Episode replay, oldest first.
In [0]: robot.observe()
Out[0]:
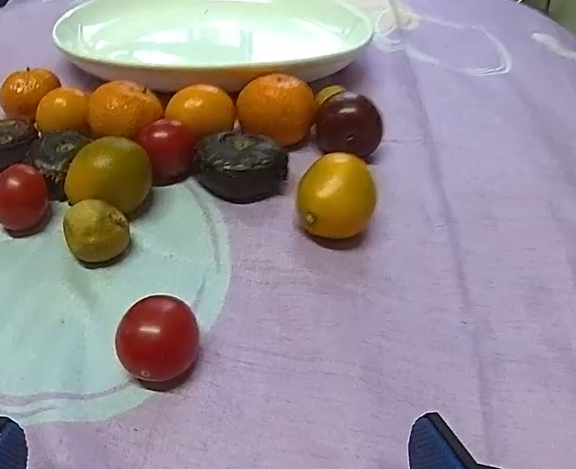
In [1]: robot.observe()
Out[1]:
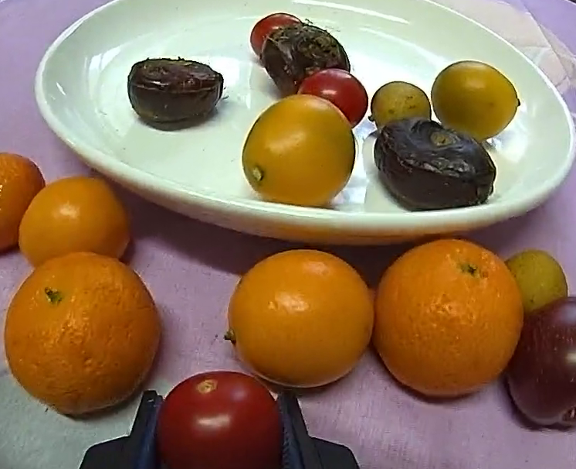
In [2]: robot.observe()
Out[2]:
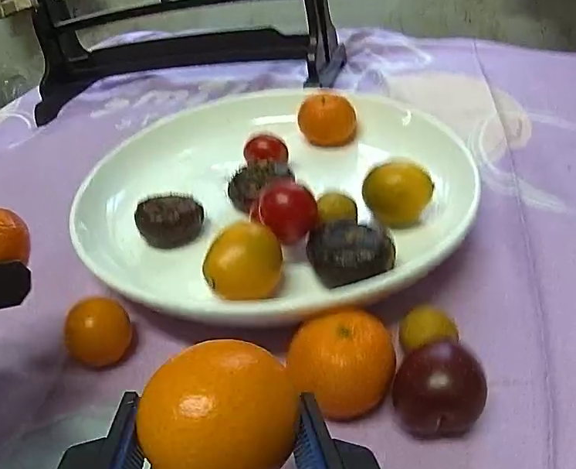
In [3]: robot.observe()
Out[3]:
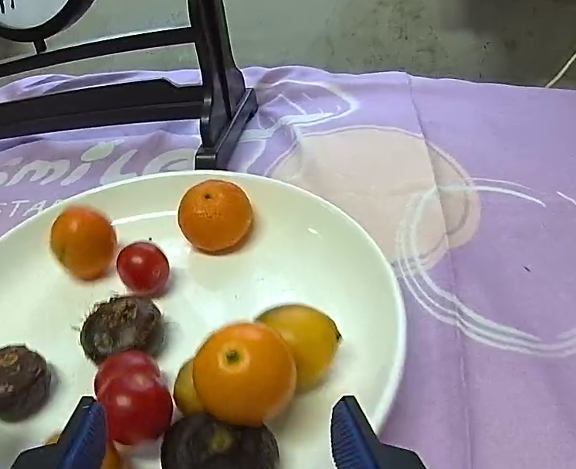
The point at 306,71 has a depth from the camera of 51 cm.
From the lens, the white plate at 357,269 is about 24 cm away.
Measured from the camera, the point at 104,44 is 37 cm away.
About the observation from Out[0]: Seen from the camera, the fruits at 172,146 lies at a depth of 23 cm.
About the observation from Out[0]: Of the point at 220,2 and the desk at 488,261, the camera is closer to the desk at 488,261.
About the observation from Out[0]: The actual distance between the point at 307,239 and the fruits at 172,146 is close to 8 cm.
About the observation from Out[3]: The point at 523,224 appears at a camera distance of 29 cm.
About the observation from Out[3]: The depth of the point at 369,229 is 29 cm.
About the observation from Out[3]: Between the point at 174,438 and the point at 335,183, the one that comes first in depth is the point at 174,438.
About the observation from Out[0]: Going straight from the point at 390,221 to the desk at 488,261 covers 5 cm.
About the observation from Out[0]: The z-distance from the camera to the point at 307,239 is 22 cm.
